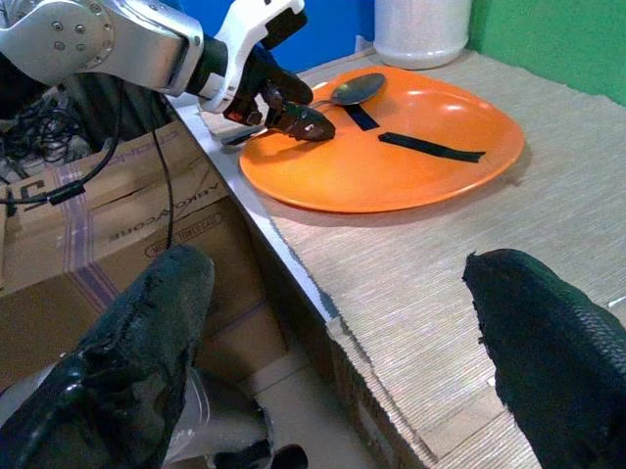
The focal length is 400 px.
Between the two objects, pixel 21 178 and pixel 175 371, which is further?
pixel 21 178

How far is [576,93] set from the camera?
1.304 feet

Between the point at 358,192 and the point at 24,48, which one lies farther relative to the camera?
the point at 358,192

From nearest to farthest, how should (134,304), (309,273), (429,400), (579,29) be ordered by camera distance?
(134,304), (429,400), (309,273), (579,29)

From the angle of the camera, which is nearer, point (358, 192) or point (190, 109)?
point (358, 192)

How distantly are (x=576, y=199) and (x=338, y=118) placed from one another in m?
0.223

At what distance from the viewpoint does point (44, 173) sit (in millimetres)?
779

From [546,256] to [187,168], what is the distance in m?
0.593

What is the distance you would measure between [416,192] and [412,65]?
0.247m

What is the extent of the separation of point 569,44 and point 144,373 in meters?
0.481

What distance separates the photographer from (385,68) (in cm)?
44.5

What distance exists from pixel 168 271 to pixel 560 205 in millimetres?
301

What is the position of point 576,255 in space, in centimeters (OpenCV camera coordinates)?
(17.3, 1.3, 25.9)

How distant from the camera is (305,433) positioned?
84.2 centimetres

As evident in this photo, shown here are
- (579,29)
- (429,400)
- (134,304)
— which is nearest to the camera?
(134,304)

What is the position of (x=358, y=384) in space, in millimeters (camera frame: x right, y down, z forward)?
(26, 87, 230)

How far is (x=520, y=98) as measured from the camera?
404 millimetres

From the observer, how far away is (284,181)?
1.113 feet

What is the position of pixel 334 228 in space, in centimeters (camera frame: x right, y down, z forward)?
(1.6, -0.5, 30.4)

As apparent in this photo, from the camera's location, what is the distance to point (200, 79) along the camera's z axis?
0.989 feet

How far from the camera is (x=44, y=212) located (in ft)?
2.268

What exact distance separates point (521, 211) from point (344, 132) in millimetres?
177

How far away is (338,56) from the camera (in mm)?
538
